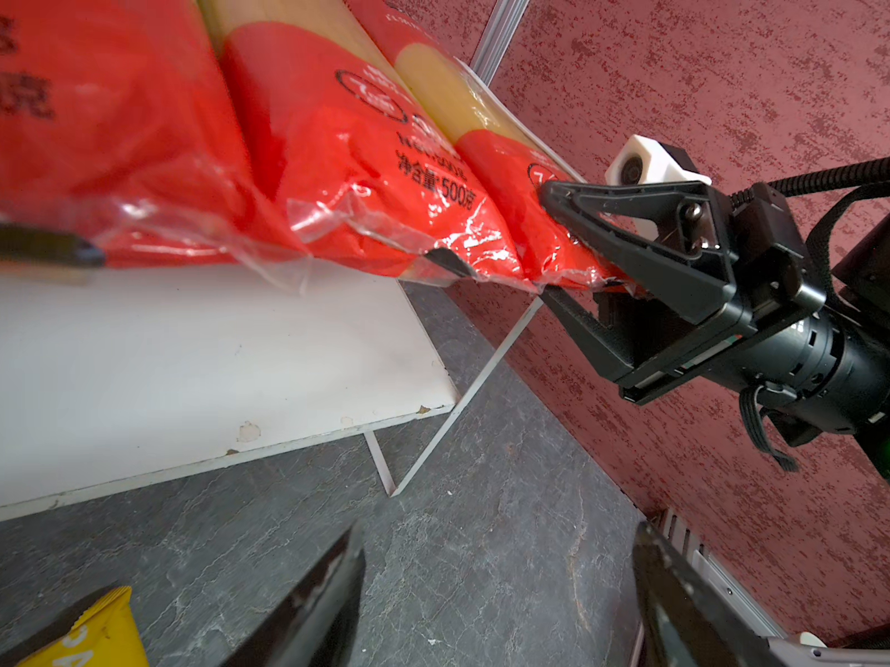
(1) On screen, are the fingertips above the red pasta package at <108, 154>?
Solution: No
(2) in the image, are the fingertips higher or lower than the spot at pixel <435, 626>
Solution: Higher
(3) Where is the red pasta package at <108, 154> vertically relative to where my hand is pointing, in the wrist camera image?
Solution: 3.3 in up
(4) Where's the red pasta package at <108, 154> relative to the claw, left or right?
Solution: Left
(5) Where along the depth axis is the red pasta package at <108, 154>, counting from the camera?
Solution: About 2.2 in
